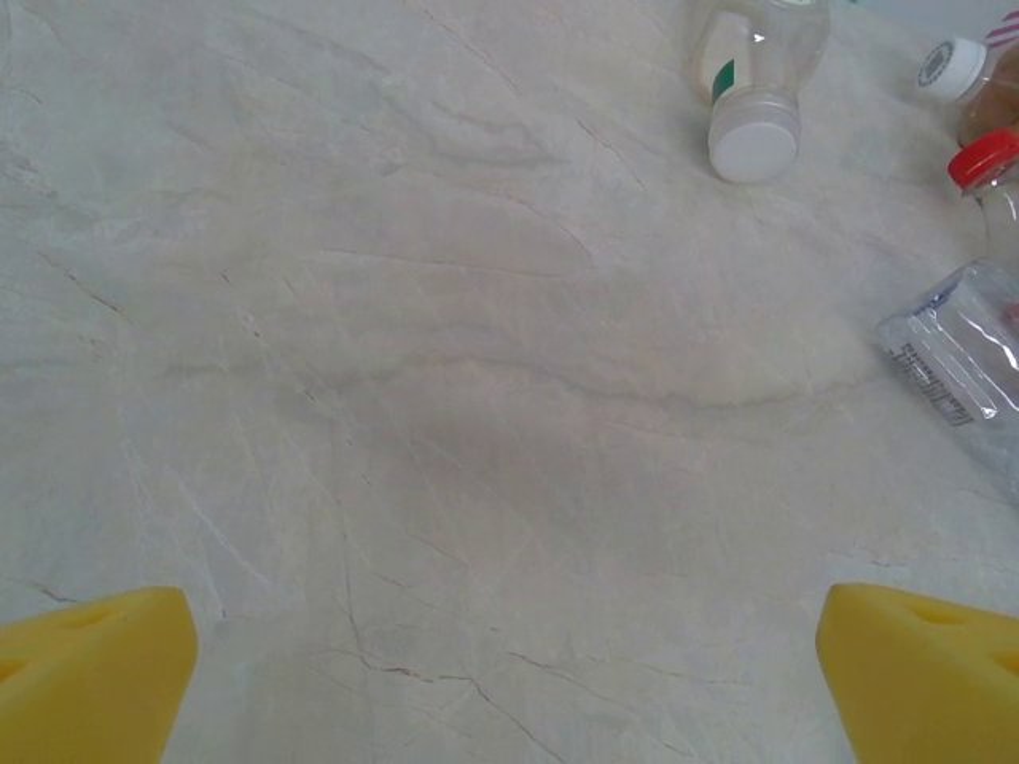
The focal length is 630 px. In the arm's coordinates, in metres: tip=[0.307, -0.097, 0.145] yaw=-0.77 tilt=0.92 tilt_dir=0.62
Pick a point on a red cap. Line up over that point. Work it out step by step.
Red cap: pixel (984, 159)
Spot straight below the gripper: (412, 655)
Offset right in the image ~ 0.269 m
Offset up in the image ~ 0.227 m
Image right, in the arm's axes = (cos(yaw), sin(yaw)) = (cos(-0.77), sin(-0.77)) = (0.718, -0.696)
Image up, in the arm's axes = (-sin(yaw), cos(yaw)) = (0.696, 0.718)
Move = offset right * image right + offset up * image up = 0.269 * (0.718, -0.696) + 0.227 * (0.696, 0.718) = (0.351, -0.024) m
Target = tip + move = (0.307, -0.097) + (0.351, -0.024) = (0.658, -0.121) m
Length of the move = sqrt(0.351**2 + (-0.024)**2) = 0.352 m
Lined up to begin with (within 0.02 m)? 0.352 >= 0.02, so no
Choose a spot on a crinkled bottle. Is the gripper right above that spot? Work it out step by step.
Crinkled bottle: pixel (956, 343)
Spot straight below the gripper: (412, 655)
Offset right in the image ~ 0.219 m
Offset up in the image ~ 0.120 m
Image right, in the arm's axes = (cos(yaw), sin(yaw)) = (cos(-0.77), sin(-0.77)) = (0.718, -0.696)
Image up, in the arm's axes = (-sin(yaw), cos(yaw)) = (0.696, 0.718)
Move = offset right * image right + offset up * image up = 0.219 * (0.718, -0.696) + 0.120 * (0.696, 0.718) = (0.241, -0.066) m
Target = tip + move = (0.307, -0.097) + (0.241, -0.066) = (0.548, -0.163) m
Length of the move = sqrt(0.241**2 + (-0.066)**2) = 0.250 m
Lined up (within 0.02 m)? 0.250 >= 0.02, so no
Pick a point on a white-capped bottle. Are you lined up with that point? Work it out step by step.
White-capped bottle: pixel (752, 80)
Spot straight below the gripper: (412, 655)
Offset right in the image ~ 0.141 m
Offset up in the image ~ 0.248 m
Image right, in the arm's axes = (cos(yaw), sin(yaw)) = (cos(-0.77), sin(-0.77)) = (0.718, -0.696)
Image up, in the arm's axes = (-sin(yaw), cos(yaw)) = (0.696, 0.718)
Move = offset right * image right + offset up * image up = 0.141 * (0.718, -0.696) + 0.248 * (0.696, 0.718) = (0.274, 0.080) m
Target = tip + move = (0.307, -0.097) + (0.274, 0.080) = (0.581, -0.017) m
Length of the move = sqrt(0.274**2 + 0.080**2) = 0.285 m
Lined up (within 0.02 m)? 0.285 >= 0.02, so no
